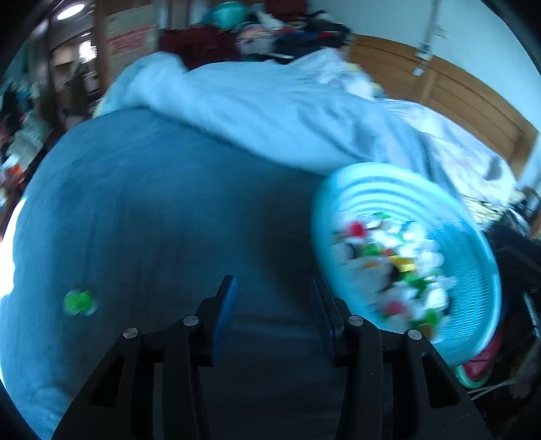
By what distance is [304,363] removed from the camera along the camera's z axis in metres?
0.210

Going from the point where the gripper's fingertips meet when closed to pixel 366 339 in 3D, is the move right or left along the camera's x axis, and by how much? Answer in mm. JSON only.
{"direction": "right", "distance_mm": 35}

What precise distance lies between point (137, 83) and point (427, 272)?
114.2cm

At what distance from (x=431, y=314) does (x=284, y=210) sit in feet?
1.020

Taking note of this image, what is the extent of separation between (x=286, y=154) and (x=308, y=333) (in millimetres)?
402

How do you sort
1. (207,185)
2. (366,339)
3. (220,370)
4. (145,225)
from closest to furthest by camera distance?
(366,339) < (220,370) < (145,225) < (207,185)

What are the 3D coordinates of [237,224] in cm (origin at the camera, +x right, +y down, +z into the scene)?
(-5.6, -0.7, 34.4)

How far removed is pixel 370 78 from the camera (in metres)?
0.962

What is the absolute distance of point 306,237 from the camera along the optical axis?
34.4 cm

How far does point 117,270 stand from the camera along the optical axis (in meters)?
0.253

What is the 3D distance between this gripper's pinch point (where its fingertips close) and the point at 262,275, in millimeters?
160

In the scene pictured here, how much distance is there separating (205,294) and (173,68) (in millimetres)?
856

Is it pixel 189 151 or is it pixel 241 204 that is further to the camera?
pixel 189 151

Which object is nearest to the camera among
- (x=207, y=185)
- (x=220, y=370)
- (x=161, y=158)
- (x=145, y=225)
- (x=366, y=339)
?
(x=366, y=339)

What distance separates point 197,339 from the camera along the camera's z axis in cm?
6.9

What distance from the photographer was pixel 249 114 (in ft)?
1.710

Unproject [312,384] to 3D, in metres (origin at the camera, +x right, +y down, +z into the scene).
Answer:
(0.050, 0.185, 0.192)

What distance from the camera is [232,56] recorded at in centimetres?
109.3

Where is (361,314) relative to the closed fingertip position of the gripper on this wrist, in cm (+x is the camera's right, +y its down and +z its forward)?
(8.1, 4.2, 3.1)

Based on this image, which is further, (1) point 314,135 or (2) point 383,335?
(1) point 314,135

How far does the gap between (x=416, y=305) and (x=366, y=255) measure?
0.111 metres

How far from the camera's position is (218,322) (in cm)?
7.7

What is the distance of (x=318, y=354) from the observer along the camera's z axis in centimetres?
21.8

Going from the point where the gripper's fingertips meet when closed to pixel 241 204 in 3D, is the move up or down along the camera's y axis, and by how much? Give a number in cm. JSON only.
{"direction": "up", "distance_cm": 7.9}

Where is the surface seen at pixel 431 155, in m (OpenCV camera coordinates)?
(0.450, -0.204, 0.424)

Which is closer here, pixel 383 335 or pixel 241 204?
pixel 383 335

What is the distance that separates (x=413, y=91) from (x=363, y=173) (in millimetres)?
1100
